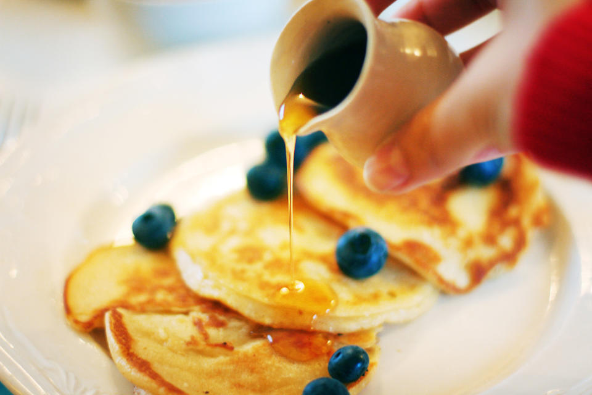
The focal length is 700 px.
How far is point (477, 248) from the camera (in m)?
0.22
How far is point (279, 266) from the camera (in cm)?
21.4
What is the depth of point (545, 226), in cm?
23.6
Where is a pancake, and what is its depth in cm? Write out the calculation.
Pixel: (262, 268)
Endpoints: (175, 233), (427, 309)
Span in the image = sqrt((427 - 175)^2 + (309 - 233)^2) = 263 px
True span: about 8.0 cm
Distance from the camera = focal length * true span / span in the image = 700 * 8.0 / 263 = 21.3 cm
